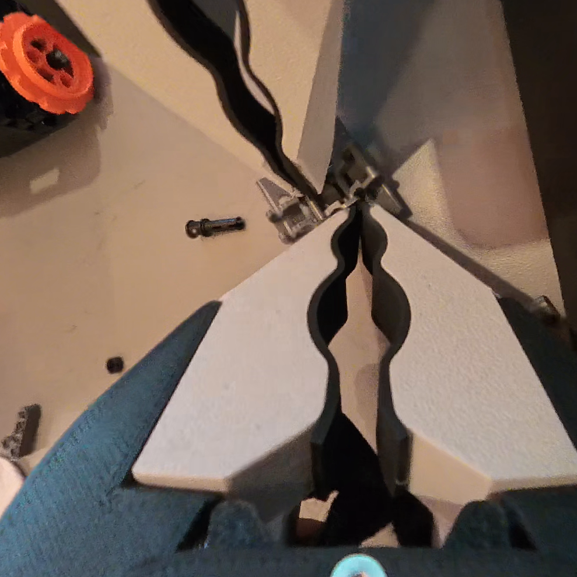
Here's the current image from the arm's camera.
Input: Pixel (444, 393) is how far from the camera? Answer in centimeters. Just the number.
Output: 7.3
Input: Is pixel (542, 246) out past 20 centimetres from the camera? (Y/N)
Output: N
Input: What's nearer the camera in this picture, pixel (310, 453) or pixel (212, 33)?
Output: pixel (310, 453)
Input: Tell me whether pixel (165, 332) is closer to the camera than pixel (0, 502). (Y/N)
Output: Y
